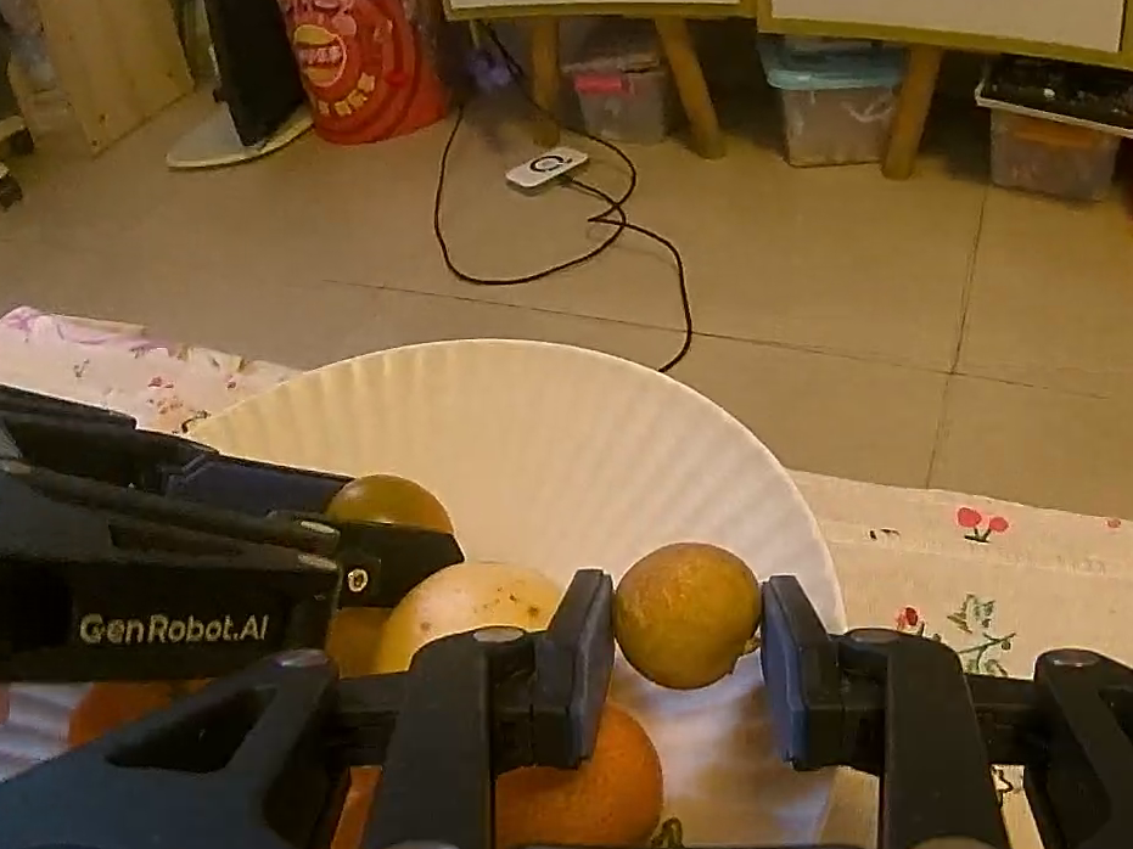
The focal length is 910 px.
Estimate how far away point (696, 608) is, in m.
0.129
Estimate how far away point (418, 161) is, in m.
1.139
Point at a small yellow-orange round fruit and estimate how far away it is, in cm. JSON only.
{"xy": [377, 499], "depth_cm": 20.2}
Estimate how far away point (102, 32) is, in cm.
135.2
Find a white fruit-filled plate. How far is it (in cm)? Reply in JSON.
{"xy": [567, 461], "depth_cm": 22.4}
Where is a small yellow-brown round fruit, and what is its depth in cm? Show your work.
Position in the image: (689, 603)
Edges: (686, 543), (686, 689)
Apparent span = 689 - 543 = 146 px
Real span ≈ 2.2 cm
Distance from the camera = focal length · real span / apparent span = 910 · 2.2 / 146 = 13.7 cm
